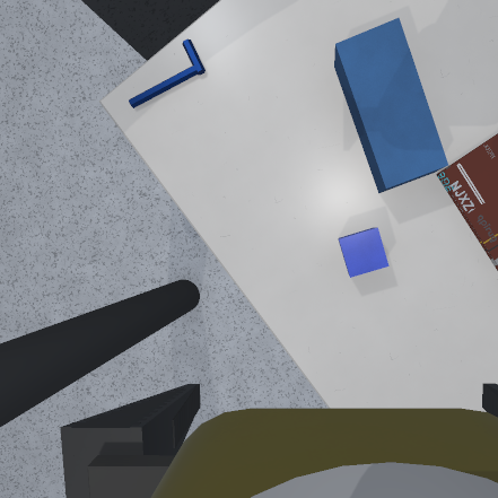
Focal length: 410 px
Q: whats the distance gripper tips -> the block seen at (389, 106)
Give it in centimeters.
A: 24.0 centimeters
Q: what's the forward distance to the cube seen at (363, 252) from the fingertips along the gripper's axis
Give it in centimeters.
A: 19.0 centimeters
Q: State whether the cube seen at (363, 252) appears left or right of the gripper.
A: Right
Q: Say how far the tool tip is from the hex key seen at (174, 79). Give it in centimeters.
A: 32.1 centimeters
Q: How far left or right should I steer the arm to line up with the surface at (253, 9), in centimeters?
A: 6.3 centimeters left
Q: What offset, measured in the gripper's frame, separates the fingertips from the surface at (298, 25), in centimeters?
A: 2.4 centimeters left; 23.5 centimeters up; 22.8 centimeters forward
